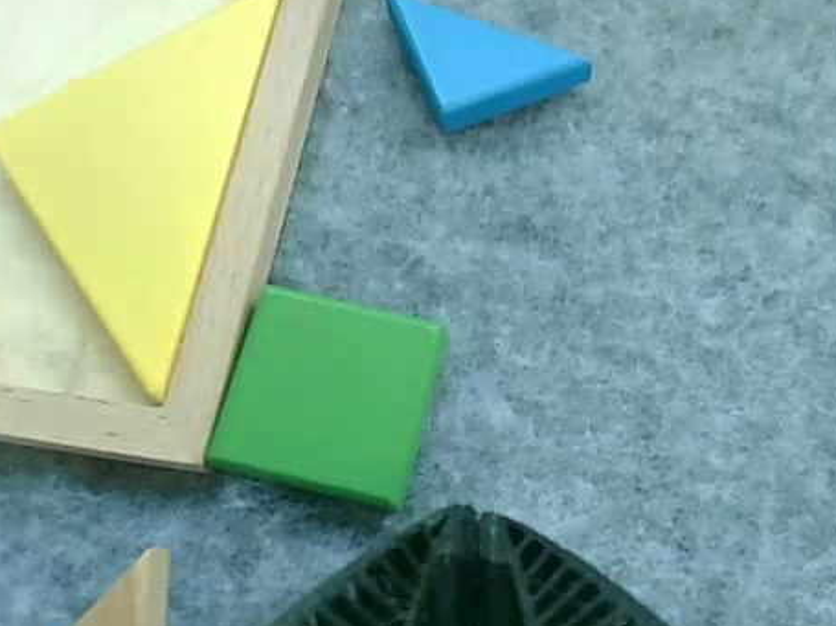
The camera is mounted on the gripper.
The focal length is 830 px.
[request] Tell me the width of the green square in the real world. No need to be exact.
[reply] That'd be about 36 millimeters.
